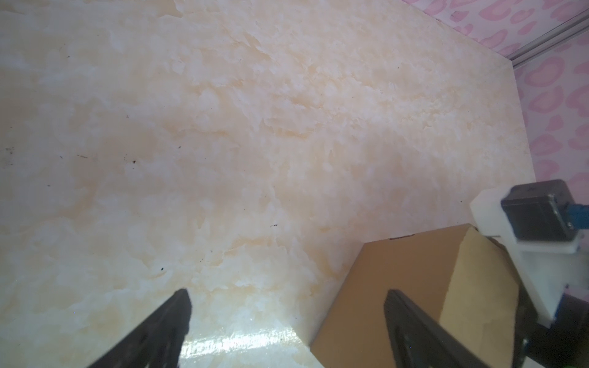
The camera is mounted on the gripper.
gripper tip distance to the box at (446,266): 151 mm
